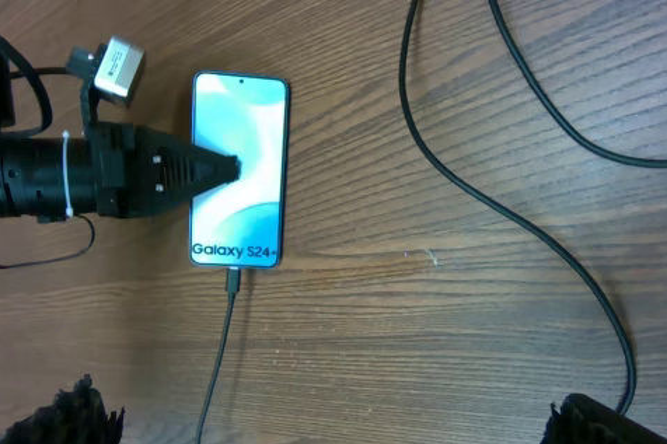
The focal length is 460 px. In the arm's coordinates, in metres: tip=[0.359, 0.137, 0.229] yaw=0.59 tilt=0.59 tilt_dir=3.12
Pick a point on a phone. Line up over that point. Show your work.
Phone: at (241, 102)
Where the gripper would land: (514, 271)
Offset right in the picture ≈ -0.221 m
Offset up in the picture ≈ 0.129 m
Picture right, in the arm's axes = (cos(yaw), sin(yaw)) = (cos(0.59), sin(0.59)) = (0.831, 0.556)
Picture up, in the arm's axes = (-sin(yaw), cos(yaw)) = (-0.556, 0.831)
Move = offset right × picture right + offset up × picture up = -0.221 × (0.831, 0.556) + 0.129 × (-0.556, 0.831) = (-0.255, -0.016) m
Goal = tip + move = (0.359, 0.137) + (-0.255, -0.016) = (0.104, 0.121) m
Length of the move = √((-0.255)² + (-0.016)²) = 0.256 m
Already lined up (within 0.02 m)? 0.256 ≥ 0.02, so no
